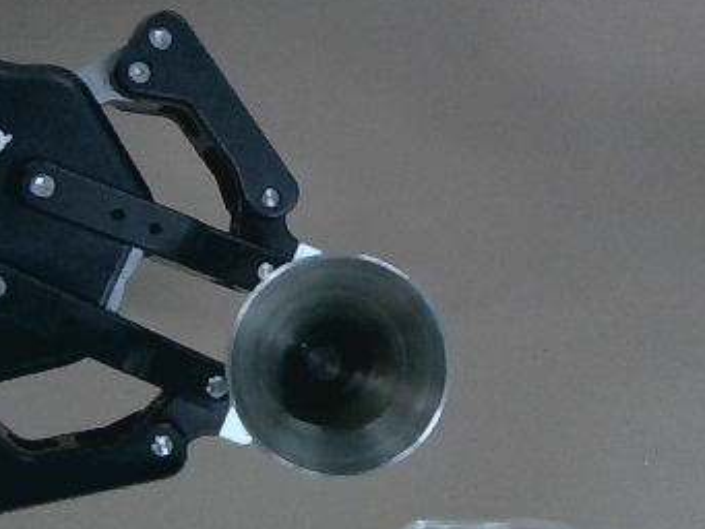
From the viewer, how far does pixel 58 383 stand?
16.83 inches

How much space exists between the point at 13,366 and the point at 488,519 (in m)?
0.26

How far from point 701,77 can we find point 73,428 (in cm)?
32.5

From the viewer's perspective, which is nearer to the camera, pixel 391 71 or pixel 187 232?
pixel 187 232

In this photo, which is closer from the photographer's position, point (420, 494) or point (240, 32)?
point (420, 494)

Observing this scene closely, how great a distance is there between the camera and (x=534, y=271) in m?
0.43

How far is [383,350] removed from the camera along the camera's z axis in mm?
220

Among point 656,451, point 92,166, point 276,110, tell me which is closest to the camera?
point 92,166

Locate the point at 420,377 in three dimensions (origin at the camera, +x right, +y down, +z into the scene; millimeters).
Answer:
(15, 26, 216)

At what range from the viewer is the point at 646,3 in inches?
17.39

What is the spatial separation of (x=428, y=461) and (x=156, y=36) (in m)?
0.25

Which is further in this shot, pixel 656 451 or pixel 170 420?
pixel 656 451

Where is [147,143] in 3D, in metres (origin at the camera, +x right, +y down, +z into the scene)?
(-0.093, -0.055, 0.441)

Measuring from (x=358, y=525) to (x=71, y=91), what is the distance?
10.40 inches

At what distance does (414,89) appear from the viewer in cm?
44.0

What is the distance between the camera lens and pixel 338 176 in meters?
0.44

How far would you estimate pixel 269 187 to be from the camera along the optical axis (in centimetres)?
23.0

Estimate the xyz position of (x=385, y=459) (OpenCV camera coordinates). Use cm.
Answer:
(0.8, 4.5, 22.0)

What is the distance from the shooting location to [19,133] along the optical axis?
201 mm

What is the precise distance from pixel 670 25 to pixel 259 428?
32.2 centimetres

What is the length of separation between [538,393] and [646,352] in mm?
52

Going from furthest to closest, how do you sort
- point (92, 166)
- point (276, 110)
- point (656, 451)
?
point (276, 110) > point (656, 451) > point (92, 166)

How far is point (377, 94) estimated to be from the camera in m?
0.44
